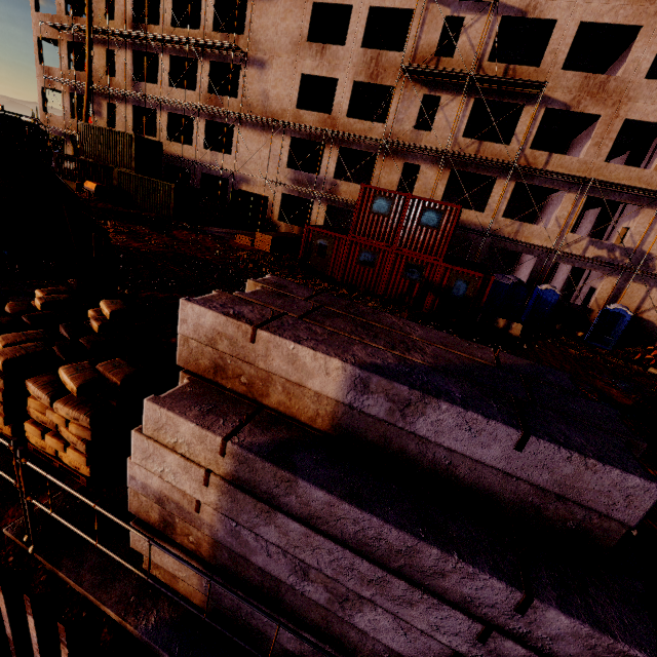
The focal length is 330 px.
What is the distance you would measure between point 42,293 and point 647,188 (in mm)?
25447

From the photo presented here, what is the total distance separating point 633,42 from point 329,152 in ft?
60.7

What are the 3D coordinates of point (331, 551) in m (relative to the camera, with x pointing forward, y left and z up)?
(2.54, -0.02, -1.72)

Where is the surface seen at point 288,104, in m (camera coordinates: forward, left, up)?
(24.16, 2.91, 16.49)

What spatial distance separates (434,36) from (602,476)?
2623 centimetres

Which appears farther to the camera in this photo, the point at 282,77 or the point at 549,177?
the point at 282,77

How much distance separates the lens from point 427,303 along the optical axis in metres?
17.1

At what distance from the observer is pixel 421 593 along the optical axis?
2.33m

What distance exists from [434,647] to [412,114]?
25.6 meters

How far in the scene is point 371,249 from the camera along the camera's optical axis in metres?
16.9

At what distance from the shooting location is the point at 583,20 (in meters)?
17.5

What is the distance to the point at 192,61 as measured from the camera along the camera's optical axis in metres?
28.4

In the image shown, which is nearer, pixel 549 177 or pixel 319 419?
pixel 319 419

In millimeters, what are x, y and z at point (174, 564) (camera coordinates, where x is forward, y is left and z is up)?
(3324, 1563, -2384)

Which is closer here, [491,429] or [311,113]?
[491,429]

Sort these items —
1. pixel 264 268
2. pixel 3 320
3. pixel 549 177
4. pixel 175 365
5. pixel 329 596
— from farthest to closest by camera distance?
pixel 549 177 > pixel 264 268 > pixel 175 365 > pixel 3 320 > pixel 329 596

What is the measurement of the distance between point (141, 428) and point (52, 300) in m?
4.76

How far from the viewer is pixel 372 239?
661 inches

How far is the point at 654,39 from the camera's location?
16781mm

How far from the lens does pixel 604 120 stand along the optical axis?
59.9ft

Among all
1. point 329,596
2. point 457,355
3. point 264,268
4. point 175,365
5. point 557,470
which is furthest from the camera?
point 264,268

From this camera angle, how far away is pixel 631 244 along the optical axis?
1928cm

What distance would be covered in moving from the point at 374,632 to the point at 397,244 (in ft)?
51.0
